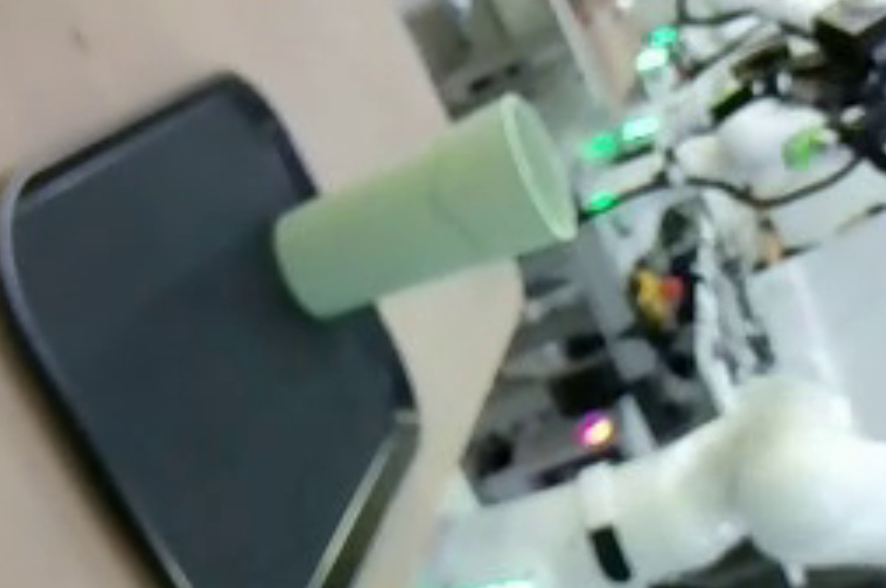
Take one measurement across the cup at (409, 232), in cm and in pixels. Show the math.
Physical span ≈ 17.3 cm
Opposite edges: (292, 291), (558, 158)
Apparent span = √((558 - 292)² + (291 - 158)²) = 297 px
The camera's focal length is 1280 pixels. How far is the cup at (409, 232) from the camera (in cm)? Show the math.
Depth = focal length × physical span / apparent span = 1280 × 17.3 / 297 = 74.6 cm
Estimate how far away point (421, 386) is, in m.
0.875
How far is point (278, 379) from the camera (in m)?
0.682
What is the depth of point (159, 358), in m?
0.578
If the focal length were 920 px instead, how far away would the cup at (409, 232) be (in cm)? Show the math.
Depth = focal length × physical span / apparent span = 920 × 17.3 / 297 = 53.6 cm
